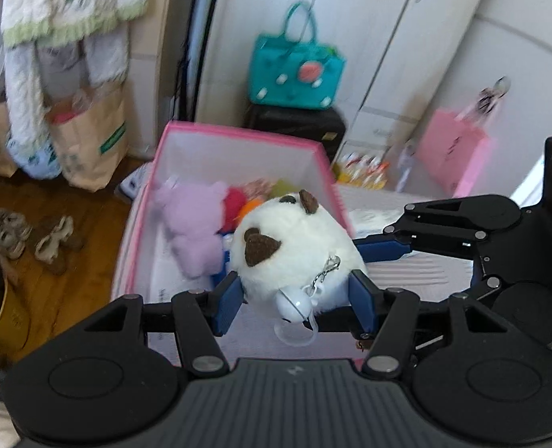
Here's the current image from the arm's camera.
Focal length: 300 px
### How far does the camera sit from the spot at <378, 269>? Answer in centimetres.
Around 41.8 centimetres.

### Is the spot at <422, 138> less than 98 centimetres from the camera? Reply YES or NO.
NO.

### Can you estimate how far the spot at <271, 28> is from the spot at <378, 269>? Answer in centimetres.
Around 89.5 centimetres.

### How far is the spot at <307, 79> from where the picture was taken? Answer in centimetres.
Around 86.2 centimetres.

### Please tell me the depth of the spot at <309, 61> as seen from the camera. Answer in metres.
Around 0.824 metres.

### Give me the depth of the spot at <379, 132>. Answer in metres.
Around 1.307 metres.

